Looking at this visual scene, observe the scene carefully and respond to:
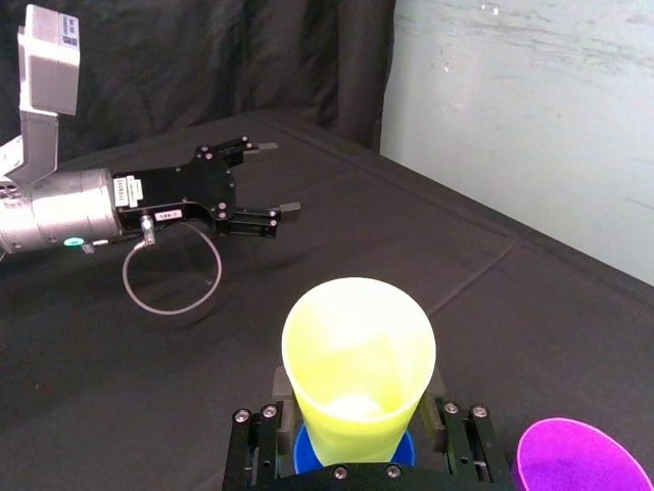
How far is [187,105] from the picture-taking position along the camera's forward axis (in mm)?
728

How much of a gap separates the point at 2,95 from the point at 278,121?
0.424 meters

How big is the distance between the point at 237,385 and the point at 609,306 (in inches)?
14.38

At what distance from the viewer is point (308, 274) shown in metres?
0.441

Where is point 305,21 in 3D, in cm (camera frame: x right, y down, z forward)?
(-4.8, -42.4, 73.7)

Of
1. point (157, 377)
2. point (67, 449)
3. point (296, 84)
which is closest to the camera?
point (67, 449)

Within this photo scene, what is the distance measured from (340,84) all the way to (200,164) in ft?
1.787

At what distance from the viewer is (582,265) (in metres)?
0.444

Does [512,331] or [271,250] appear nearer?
[512,331]

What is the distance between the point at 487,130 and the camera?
78.2 cm

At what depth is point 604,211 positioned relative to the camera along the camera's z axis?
0.672 m

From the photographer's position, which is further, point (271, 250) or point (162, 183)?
point (271, 250)

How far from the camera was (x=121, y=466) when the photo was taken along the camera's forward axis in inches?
11.22

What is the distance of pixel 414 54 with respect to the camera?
845 millimetres

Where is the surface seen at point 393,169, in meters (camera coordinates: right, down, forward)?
(0.097, -0.128, 0.622)

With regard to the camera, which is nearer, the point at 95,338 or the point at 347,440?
the point at 347,440

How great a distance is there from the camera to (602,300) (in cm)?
40.5

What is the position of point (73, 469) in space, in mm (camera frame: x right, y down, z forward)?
(-184, 155, 285)

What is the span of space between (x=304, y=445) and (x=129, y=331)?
0.823ft

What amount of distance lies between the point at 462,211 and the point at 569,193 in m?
0.309

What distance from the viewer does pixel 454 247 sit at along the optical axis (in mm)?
474

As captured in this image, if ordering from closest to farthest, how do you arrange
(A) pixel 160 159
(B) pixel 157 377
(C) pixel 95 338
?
(B) pixel 157 377, (C) pixel 95 338, (A) pixel 160 159

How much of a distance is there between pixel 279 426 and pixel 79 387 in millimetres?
271
